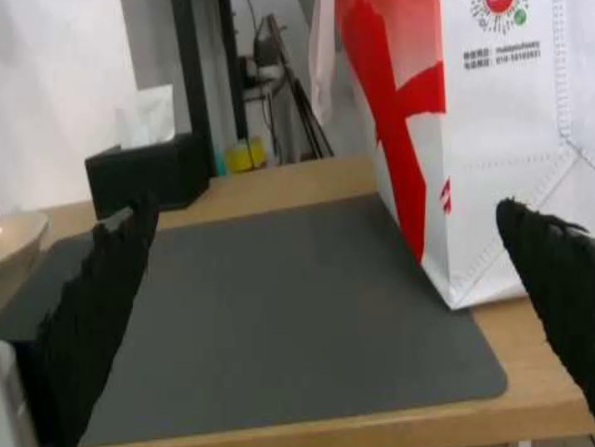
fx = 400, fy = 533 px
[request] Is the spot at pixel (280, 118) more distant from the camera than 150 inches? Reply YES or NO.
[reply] NO.
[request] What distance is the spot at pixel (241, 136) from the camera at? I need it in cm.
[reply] Somewhere near 155.5 centimeters.
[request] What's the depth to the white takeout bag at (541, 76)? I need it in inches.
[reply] About 12.5 inches.
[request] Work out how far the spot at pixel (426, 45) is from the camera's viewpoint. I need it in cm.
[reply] I'd say 32.6 centimeters.
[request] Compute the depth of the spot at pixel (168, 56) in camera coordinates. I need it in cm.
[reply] The spot at pixel (168, 56) sits about 106.7 centimeters away.
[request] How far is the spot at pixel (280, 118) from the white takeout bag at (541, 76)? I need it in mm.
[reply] Just about 2522 millimeters.
